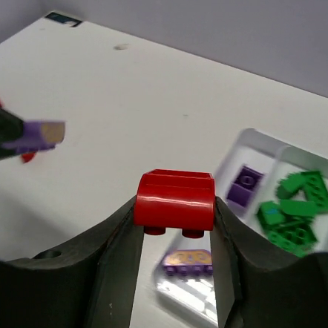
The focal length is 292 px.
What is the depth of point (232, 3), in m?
0.50
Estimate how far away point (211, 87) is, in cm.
56.3
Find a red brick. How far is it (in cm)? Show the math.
Pixel: (174, 199)
Edge pixels: (135, 200), (214, 206)
Apparent span = sqrt((214 - 135)^2 + (206 - 200)^2) = 79 px
Real span ≈ 3.1 cm
Distance from the camera = focal length * real span / apparent span = 292 * 3.1 / 79 = 11.5 cm
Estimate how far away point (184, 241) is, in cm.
38.4
